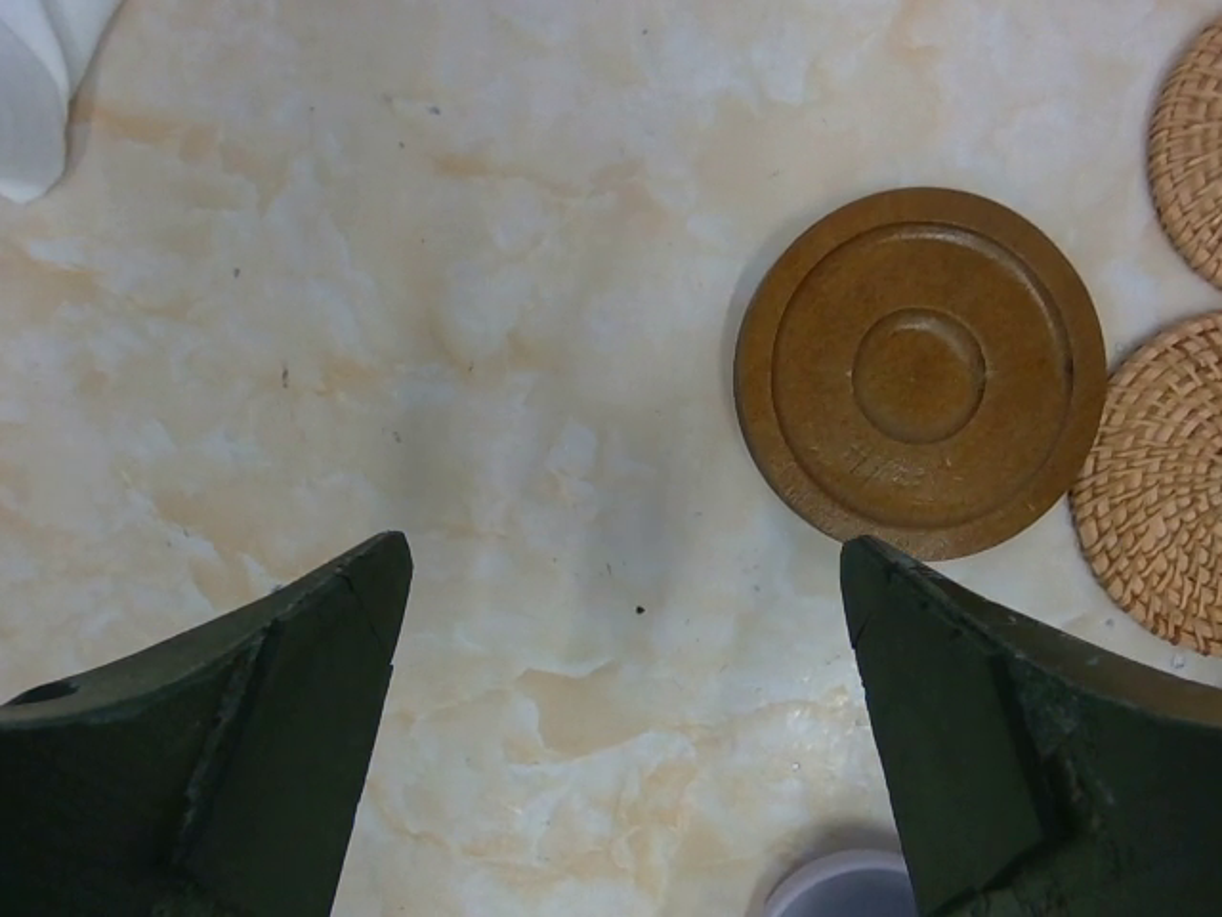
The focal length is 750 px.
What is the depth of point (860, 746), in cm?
23.0
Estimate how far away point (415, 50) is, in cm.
22.3
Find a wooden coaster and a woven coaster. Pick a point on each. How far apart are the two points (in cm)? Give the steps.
Wooden coaster: at (923, 371), depth ≈ 22.3 cm
Woven coaster: at (1148, 491), depth ≈ 22.6 cm
Difference across the image ≈ 8.0 cm
Depth difference = 22.6 - 22.3 = 0.3 cm
Straight-line distance = sqrt(difference across the image^2 + depth difference^2) = sqrt(8.0^2 + 0.3^2) = 8.0 cm
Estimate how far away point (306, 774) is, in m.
0.10
